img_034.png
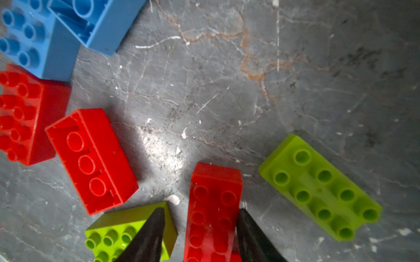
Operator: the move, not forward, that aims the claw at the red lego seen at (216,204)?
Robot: right by 0.010 m, up by 0.011 m
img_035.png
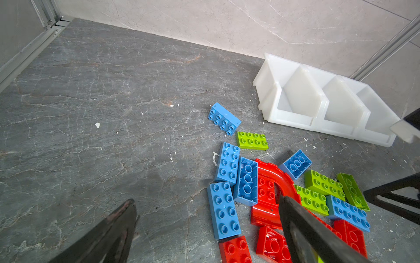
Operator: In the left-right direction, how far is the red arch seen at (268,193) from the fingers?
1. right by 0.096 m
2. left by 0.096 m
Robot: 1
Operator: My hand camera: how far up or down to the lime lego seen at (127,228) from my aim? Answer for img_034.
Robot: down by 0.019 m
